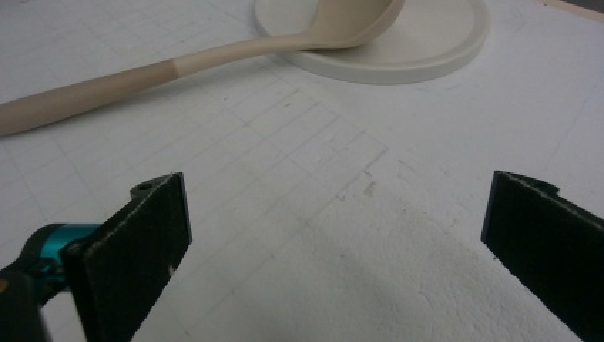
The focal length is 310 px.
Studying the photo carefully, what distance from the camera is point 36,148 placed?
0.19 meters

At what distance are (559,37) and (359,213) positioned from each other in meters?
0.26

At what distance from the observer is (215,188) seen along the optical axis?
0.17 meters

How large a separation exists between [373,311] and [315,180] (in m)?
0.07

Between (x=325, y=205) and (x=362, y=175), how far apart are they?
2.9 cm

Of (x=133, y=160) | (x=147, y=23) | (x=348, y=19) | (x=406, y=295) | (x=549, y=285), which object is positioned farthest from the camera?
(x=147, y=23)

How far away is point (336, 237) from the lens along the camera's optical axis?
153 millimetres

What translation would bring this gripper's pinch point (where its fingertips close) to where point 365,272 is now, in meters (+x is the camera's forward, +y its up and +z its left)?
(0.030, -0.040, -0.020)

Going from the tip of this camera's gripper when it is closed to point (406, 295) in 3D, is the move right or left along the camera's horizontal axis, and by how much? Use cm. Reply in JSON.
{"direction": "right", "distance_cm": 3.7}

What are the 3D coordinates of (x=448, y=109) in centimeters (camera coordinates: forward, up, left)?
(20.9, 4.2, -9.9)

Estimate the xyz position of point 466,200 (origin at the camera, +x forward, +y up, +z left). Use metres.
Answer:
(0.165, -0.016, -0.088)

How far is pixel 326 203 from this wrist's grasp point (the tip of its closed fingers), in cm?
5.4

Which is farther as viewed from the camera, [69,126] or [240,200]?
[69,126]

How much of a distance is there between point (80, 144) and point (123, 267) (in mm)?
171

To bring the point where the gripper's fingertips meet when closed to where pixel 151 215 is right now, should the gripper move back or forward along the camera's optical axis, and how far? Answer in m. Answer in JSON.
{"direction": "back", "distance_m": 0.040}

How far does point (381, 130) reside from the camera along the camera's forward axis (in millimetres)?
197

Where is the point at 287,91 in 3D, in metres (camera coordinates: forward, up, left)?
(0.221, 0.056, 0.010)

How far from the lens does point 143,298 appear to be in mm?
67

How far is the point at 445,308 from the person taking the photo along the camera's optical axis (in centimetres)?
13.2

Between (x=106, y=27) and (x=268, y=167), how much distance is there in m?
0.23

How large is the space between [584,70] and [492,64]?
0.07 m

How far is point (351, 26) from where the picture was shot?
8.91 inches

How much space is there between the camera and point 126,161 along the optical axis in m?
0.18

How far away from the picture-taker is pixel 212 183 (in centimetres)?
17.3

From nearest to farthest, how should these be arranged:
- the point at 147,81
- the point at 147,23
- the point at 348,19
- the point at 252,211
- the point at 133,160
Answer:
the point at 252,211
the point at 133,160
the point at 147,81
the point at 348,19
the point at 147,23

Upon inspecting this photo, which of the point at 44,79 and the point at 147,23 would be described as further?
the point at 147,23

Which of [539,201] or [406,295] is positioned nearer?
[539,201]
